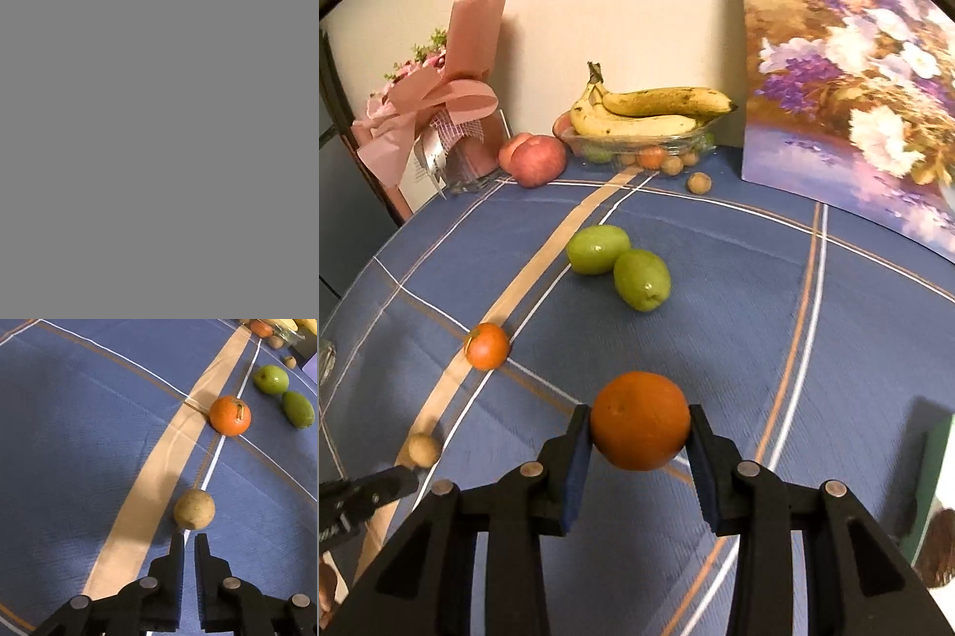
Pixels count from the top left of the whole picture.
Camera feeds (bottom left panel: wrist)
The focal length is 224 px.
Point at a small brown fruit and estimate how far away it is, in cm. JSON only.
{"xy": [194, 509], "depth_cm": 13.1}
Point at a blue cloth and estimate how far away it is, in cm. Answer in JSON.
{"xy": [55, 405], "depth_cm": 13.6}
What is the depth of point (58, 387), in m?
0.142
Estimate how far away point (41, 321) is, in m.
0.156
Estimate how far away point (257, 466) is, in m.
0.198
